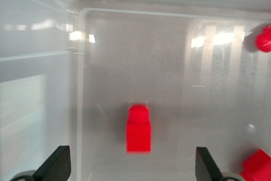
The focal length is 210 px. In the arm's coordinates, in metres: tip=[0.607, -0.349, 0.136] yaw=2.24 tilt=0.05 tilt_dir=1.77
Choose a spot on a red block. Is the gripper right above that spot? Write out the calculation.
Red block: pixel (139, 129)
Spot straight below the gripper: (134, 119)
Error right in the picture ≈ 0.006 m
Error up in the picture ≈ -0.011 m
Picture right, in the arm's axes = (cos(yaw), sin(yaw)) = (cos(2.24), sin(2.24)) = (-0.620, 0.784)
Picture up, in the arm's axes = (-sin(yaw), cos(yaw)) = (-0.784, -0.620)
Move = error right × picture right + error up × picture up = 0.006 × (-0.620, 0.784) + (-0.011) × (-0.784, -0.620) = (0.005, 0.012) m
Target = tip + move = (0.607, -0.349) + (0.005, 0.012) = (0.612, -0.337) m
Distance to move = √(0.005² + 0.012²) = 0.013 m
Lined up (within 0.02 m)? 0.013 < 0.02, so yes
